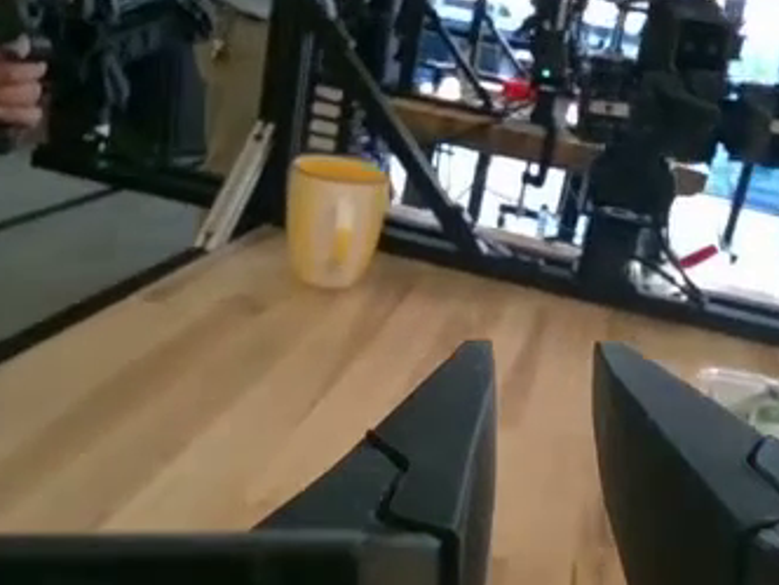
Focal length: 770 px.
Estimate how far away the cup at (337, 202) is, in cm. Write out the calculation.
True size: about 11.8 cm
Opposite edges: (337, 156), (337, 287)
Size in pixels = 287 - 156 = 131 px
Depth = focal length * true size / size in pixels = 770 * 11.8 / 131 = 69.4 cm
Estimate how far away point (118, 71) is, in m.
0.836
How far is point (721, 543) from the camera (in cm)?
6.8
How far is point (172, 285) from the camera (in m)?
0.624
